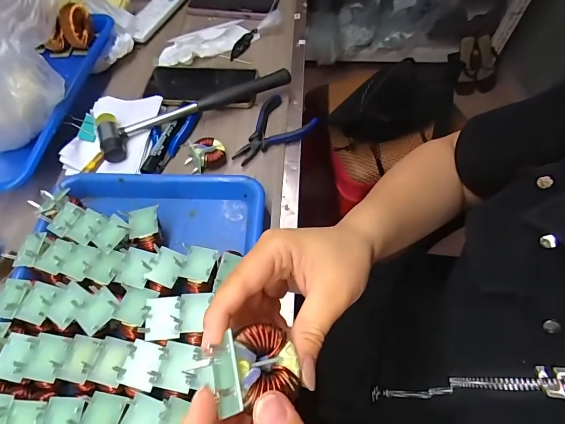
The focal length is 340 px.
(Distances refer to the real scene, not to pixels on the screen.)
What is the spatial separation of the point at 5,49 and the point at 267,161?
29.7 centimetres

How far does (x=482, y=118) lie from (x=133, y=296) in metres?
0.369

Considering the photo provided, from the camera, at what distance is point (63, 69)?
1.588 ft

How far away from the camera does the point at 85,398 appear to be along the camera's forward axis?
257 mm

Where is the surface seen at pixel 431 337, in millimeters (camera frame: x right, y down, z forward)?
(131, 112, 314)

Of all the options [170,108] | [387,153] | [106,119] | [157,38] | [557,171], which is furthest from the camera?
[387,153]

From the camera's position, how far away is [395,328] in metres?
0.384

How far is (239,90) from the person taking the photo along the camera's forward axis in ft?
1.505

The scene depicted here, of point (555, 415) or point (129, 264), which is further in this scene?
point (129, 264)

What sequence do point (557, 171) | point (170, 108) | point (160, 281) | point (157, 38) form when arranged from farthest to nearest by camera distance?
point (157, 38)
point (170, 108)
point (160, 281)
point (557, 171)

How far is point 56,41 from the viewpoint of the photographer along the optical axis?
47.6cm

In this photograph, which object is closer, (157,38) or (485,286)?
(485,286)

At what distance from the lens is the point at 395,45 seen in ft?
4.750

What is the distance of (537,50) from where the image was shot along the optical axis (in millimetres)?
1391

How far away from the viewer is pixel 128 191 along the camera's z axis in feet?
1.292

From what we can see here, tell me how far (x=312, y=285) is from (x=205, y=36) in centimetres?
49.5

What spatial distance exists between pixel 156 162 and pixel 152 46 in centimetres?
25.1

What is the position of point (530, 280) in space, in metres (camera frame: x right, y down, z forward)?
(0.140, 0.039, 0.206)

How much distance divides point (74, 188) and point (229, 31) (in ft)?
1.173

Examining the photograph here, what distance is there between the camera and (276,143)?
441 mm

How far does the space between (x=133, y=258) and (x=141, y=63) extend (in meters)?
0.369

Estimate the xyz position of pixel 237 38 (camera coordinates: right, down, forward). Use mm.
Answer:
(-75, -285, 553)

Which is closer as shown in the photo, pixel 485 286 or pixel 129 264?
pixel 485 286
